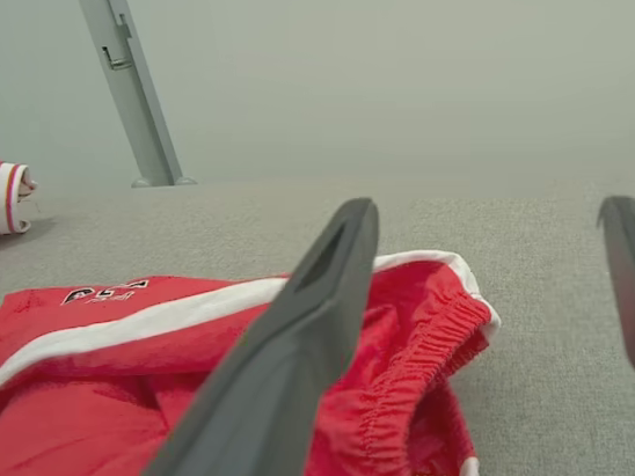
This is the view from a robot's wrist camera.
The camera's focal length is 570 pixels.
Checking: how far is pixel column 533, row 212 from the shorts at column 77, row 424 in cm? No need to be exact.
roughly 29 centimeters
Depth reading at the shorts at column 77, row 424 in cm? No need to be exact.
roughly 26 centimeters
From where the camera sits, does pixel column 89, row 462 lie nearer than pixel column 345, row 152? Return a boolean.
true
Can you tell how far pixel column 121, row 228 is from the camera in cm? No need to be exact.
roughly 51 centimeters
